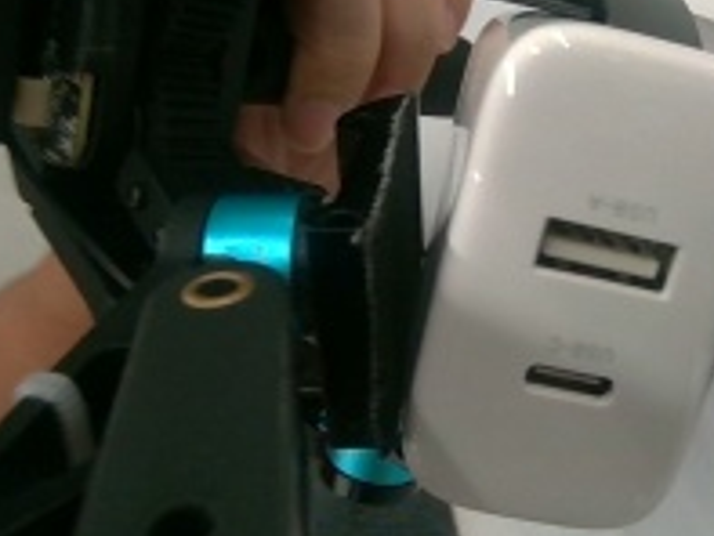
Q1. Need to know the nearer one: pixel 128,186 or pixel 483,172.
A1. pixel 483,172

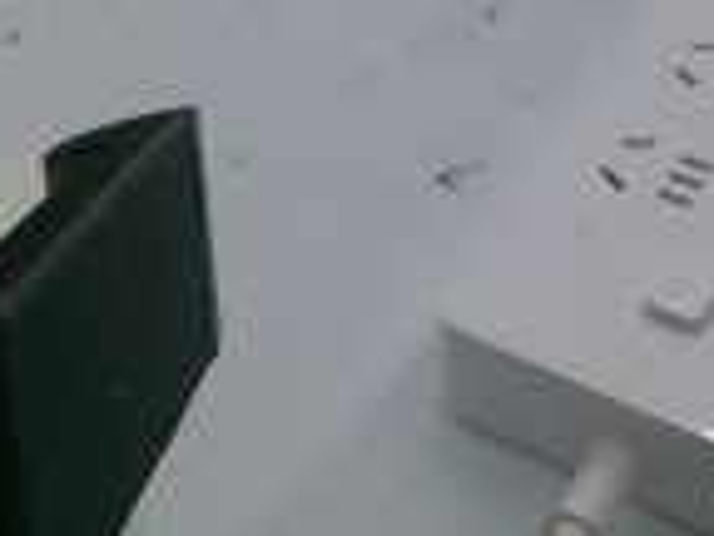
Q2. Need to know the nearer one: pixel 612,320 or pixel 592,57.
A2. pixel 612,320

